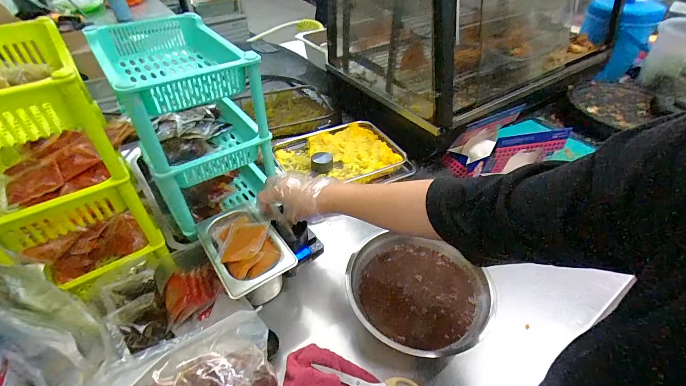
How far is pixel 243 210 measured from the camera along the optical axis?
23.81 inches

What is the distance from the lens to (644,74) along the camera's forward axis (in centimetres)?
102.0

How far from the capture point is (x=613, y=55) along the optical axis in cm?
111.6

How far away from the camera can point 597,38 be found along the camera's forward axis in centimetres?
111.9

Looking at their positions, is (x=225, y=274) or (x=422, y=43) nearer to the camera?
(x=225, y=274)

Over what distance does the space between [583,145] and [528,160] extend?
1.039 feet

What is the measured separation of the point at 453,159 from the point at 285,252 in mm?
515

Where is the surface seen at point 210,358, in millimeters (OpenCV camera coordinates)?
(-167, 209, 412)

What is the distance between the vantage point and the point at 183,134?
2.037 feet

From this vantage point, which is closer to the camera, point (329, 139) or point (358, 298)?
point (358, 298)

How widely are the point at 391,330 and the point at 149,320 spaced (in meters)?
0.38

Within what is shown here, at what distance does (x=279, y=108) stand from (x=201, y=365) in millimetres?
779

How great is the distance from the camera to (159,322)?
0.53m

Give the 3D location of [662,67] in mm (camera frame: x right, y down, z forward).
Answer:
(987, -389, 1012)

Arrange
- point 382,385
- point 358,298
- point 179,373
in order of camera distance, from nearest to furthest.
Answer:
1. point 179,373
2. point 382,385
3. point 358,298

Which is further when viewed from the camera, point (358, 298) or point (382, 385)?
point (358, 298)

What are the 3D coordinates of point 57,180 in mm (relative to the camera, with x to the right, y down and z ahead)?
(-464, -21, 531)

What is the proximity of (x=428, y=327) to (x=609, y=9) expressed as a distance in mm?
1371

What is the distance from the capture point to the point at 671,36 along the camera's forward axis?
105.0cm

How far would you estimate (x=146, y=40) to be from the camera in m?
0.63

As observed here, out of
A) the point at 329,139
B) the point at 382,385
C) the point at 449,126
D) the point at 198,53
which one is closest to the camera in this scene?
the point at 382,385

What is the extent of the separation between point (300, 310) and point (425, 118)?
52.1 cm

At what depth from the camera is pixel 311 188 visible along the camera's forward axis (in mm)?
542
